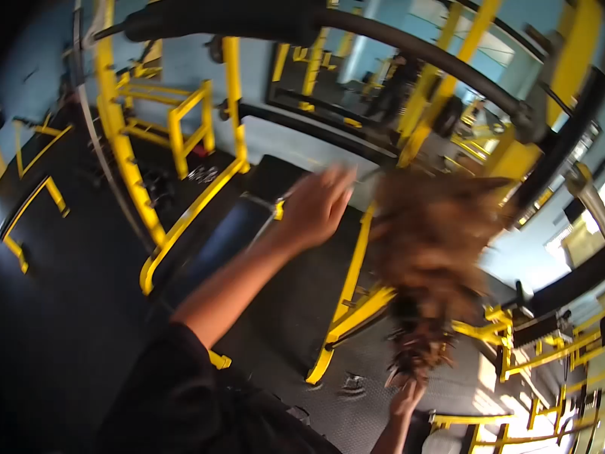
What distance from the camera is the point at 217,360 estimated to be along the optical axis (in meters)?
1.093

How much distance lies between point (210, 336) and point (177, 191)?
172.9 centimetres

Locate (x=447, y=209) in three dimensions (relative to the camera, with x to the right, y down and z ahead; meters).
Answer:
(0.103, -0.013, 0.143)

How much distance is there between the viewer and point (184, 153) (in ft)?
5.660

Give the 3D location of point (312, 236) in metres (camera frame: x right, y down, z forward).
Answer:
(0.016, 0.015, 0.366)

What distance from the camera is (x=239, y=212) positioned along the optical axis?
126.1 centimetres

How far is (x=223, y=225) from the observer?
1.220 metres

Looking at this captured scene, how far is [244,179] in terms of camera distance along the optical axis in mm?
1805

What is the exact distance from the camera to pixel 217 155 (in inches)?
85.60

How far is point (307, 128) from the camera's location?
63.33 inches

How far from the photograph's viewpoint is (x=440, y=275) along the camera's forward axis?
0.182 m

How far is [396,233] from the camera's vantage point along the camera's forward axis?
0.624 ft

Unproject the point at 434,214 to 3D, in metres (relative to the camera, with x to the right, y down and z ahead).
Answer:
(0.096, -0.009, 0.150)
